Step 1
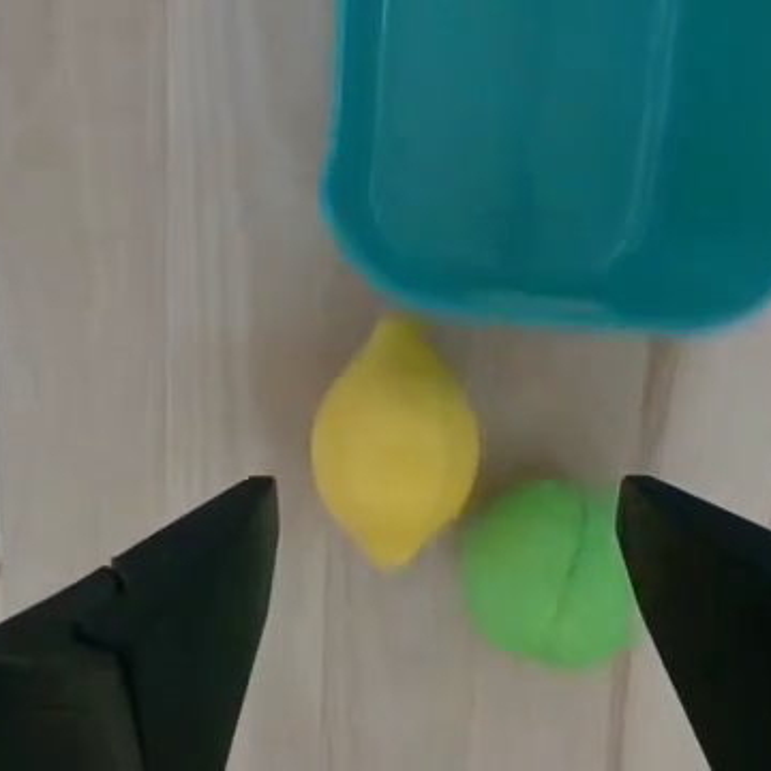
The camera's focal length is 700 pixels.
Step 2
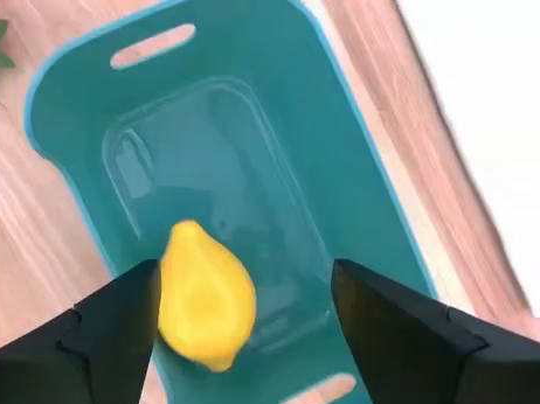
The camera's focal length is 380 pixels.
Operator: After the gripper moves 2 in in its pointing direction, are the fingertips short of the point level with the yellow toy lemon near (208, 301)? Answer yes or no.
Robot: no
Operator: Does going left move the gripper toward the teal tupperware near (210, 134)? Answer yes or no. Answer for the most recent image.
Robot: yes
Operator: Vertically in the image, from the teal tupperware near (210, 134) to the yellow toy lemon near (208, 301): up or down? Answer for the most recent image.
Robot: down
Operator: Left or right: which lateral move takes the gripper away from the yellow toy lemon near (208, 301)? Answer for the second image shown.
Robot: right
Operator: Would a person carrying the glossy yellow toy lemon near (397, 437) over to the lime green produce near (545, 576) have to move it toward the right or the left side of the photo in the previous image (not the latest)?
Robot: right
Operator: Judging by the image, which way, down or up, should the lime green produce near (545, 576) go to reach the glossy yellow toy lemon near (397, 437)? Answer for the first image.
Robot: up
